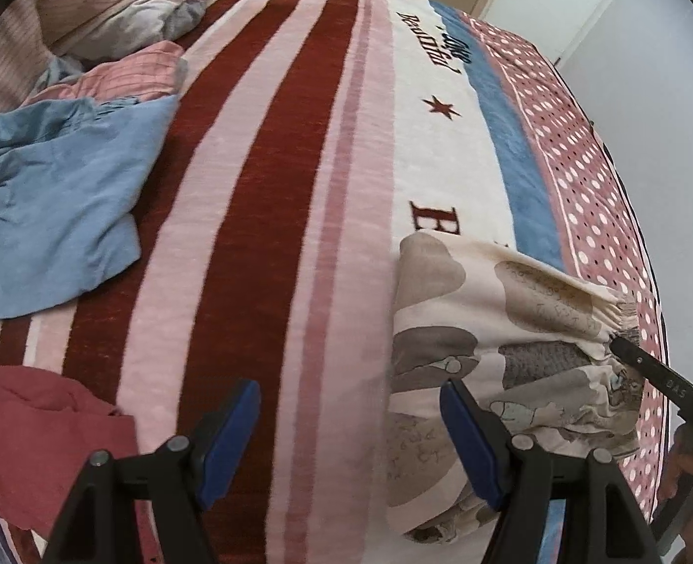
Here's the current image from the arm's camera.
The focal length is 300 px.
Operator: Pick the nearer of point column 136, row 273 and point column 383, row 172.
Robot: Point column 136, row 273.
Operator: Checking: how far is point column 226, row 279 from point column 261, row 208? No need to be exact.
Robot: About 7 cm.
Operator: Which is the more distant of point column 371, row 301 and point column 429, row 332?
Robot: Point column 371, row 301.
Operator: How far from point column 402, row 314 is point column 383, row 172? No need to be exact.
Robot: About 16 cm.
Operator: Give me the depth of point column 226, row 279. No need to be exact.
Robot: About 23 cm.
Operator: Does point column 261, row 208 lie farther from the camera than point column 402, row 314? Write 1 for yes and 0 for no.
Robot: 1
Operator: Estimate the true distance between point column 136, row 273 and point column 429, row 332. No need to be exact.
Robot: About 24 cm.
